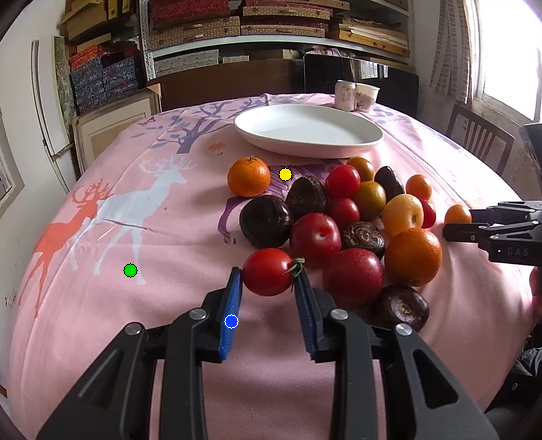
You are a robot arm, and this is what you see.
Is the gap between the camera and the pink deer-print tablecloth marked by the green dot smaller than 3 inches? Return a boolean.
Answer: false
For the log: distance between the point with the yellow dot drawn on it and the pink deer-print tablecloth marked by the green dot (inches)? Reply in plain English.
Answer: The 3D distance between the point with the yellow dot drawn on it and the pink deer-print tablecloth marked by the green dot comes to 7.9 inches.
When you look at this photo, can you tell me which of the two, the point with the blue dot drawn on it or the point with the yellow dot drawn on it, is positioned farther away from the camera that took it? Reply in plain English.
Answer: Looking at the point with the blue dot drawn on it and the point with the yellow dot drawn on it, the one further back is the point with the yellow dot drawn on it.
